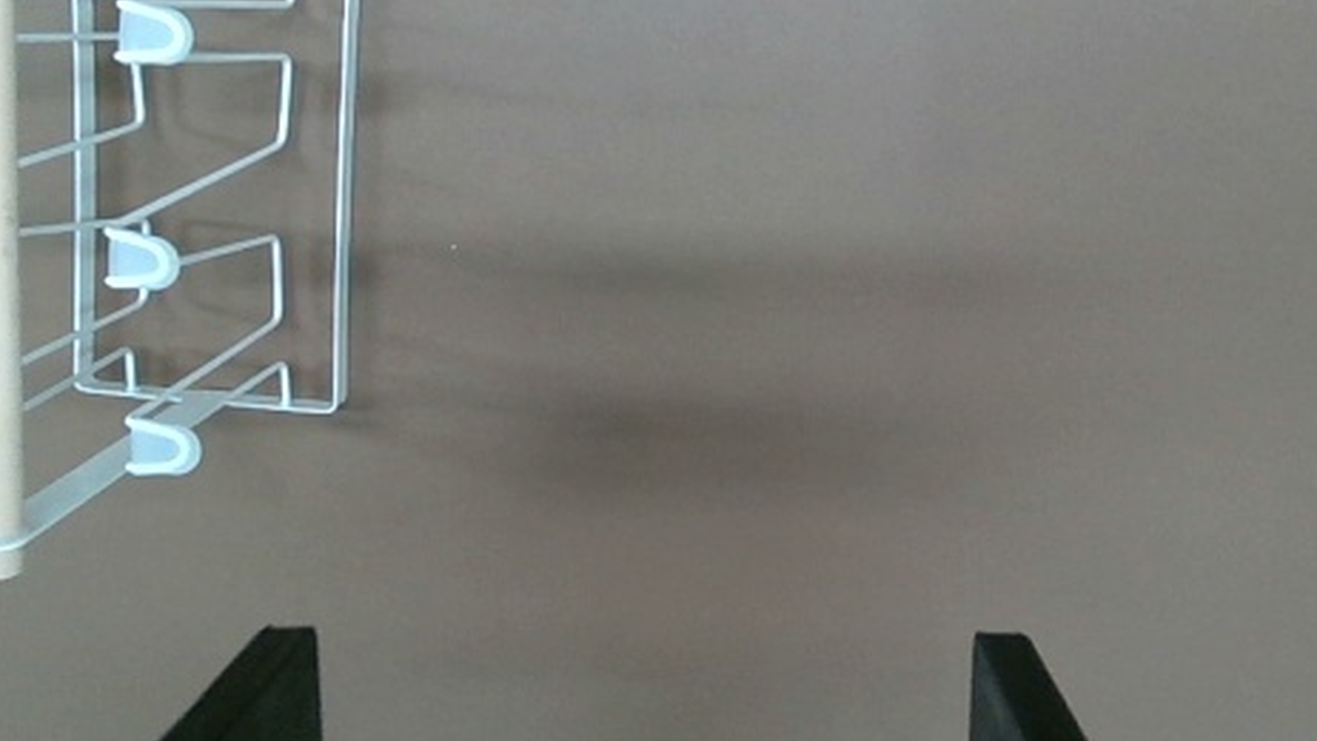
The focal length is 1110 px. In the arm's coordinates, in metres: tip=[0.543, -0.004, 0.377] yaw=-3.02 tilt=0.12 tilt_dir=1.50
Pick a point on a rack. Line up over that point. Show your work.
Rack: at (132, 32)
Spot straight below the gripper: (718, 195)
Error right in the picture ≈ -0.194 m
Error up in the picture ≈ 0.087 m
Picture right, in the arm's axes = (cos(yaw), sin(yaw)) = (cos(-3.02), sin(-3.02)) = (-0.993, -0.121)
Picture up, in the arm's axes = (-sin(yaw), cos(yaw)) = (0.121, -0.993)
Move = error right × picture right + error up × picture up = -0.194 × (-0.993, -0.121) + 0.087 × (0.121, -0.993) = (0.203, -0.063) m
Goal = tip + move = (0.543, -0.004) + (0.203, -0.063) = (0.746, -0.067) m
Length of the move = √(0.203² + (-0.063)²) = 0.213 m
Already lined up (within 0.02 m)? 0.213 ≥ 0.02, so no
